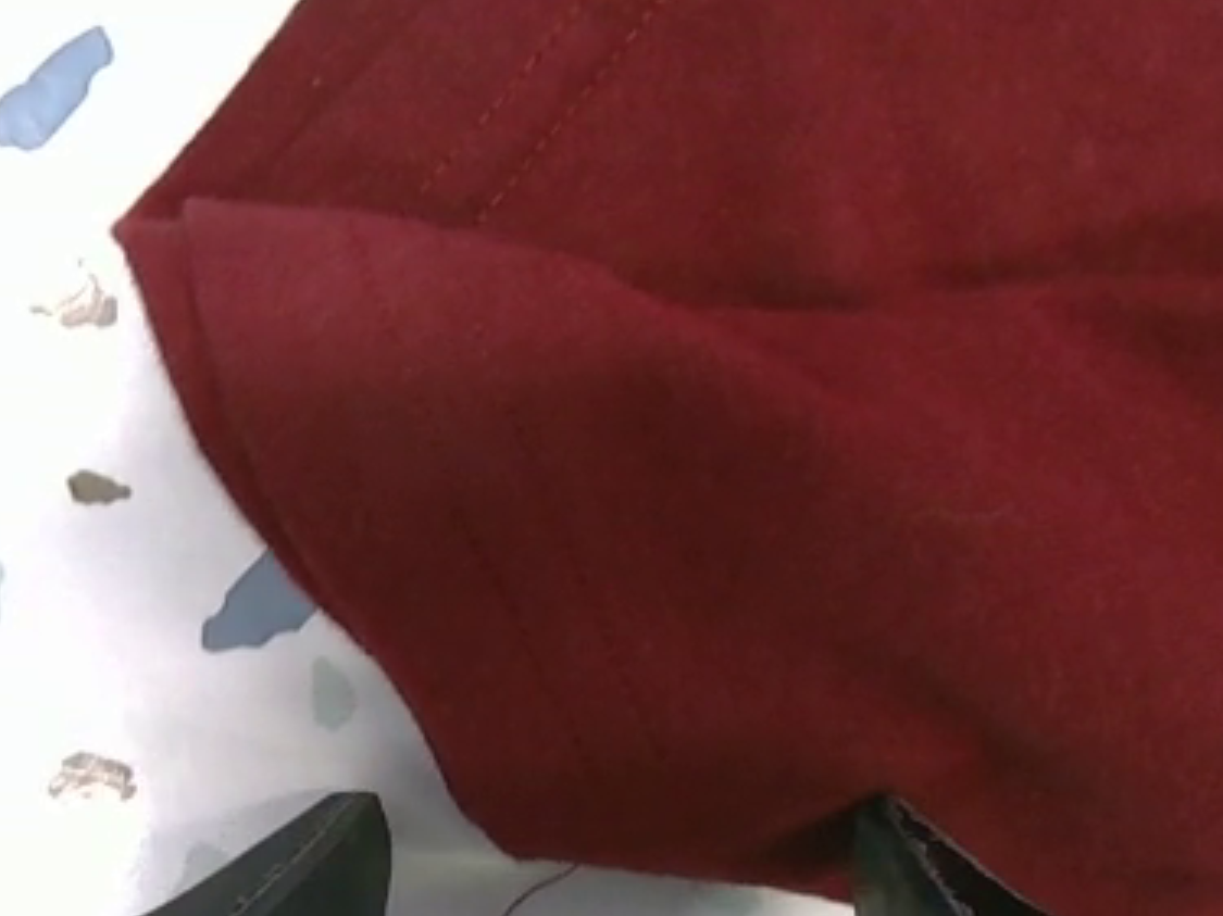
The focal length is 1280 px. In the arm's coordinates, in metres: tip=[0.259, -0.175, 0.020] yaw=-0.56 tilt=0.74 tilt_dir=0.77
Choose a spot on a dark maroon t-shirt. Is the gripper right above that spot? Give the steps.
Dark maroon t-shirt: at (1032, 327)
Where the gripper would land: (611, 815)
Error right in the picture ≈ 0.046 m
Error up in the picture ≈ 0.057 m
Picture right, in the arm's axes = (cos(yaw), sin(yaw)) = (cos(-0.56), sin(-0.56)) = (0.847, -0.531)
Picture up, in the arm's axes = (-sin(yaw), cos(yaw)) = (0.531, 0.847)
Move = error right × picture right + error up × picture up = 0.046 × (0.847, -0.531) + 0.057 × (0.531, 0.847) = (0.069, 0.024) m
New position = tip + move = (0.259, -0.175) + (0.069, 0.024) = (0.328, -0.151) m
Distance to move = √(0.069² + 0.024²) = 0.073 m
Lined up (within 0.02 m)? 0.073 ≥ 0.02, so no
